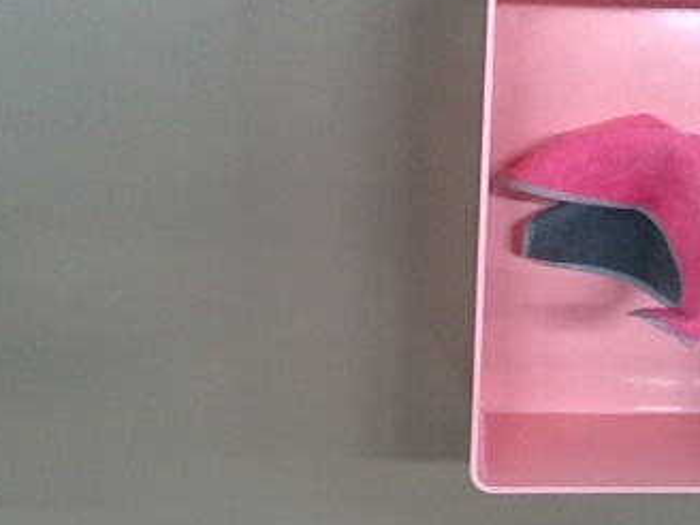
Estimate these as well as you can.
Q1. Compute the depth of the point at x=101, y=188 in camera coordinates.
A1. Roughly 58.7 cm from the viewpoint.

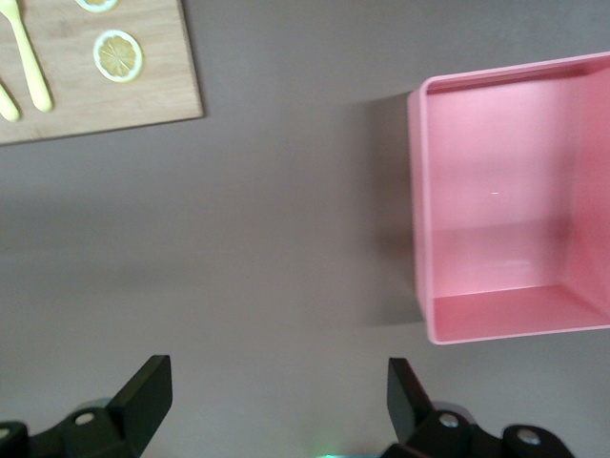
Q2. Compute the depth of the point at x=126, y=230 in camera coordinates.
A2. Roughly 53.5 cm from the viewpoint.

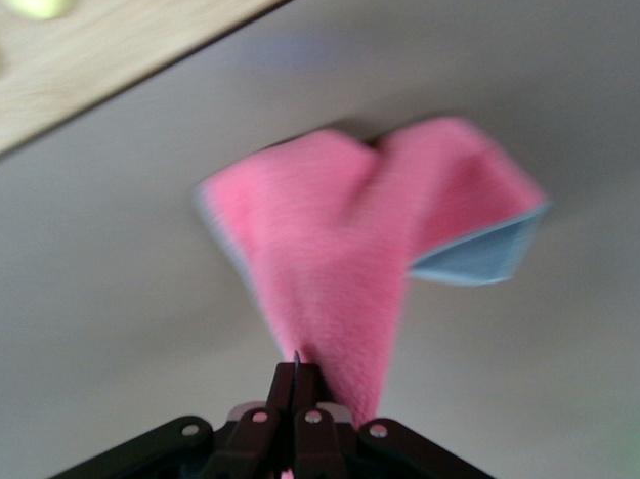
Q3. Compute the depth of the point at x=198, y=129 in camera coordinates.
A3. Roughly 20.2 cm from the viewpoint.

